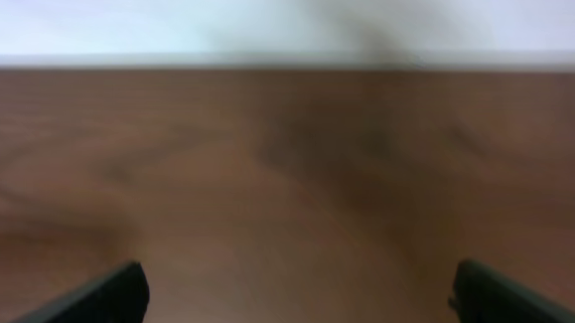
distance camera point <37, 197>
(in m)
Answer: approximately 0.265 meters
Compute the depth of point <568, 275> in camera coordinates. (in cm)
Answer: approximately 24.7 centimeters
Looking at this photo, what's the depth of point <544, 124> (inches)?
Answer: approximately 11.2 inches
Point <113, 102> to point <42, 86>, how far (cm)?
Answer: approximately 6.8 centimeters
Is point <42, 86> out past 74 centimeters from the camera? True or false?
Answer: false
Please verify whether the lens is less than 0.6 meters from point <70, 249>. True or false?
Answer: true
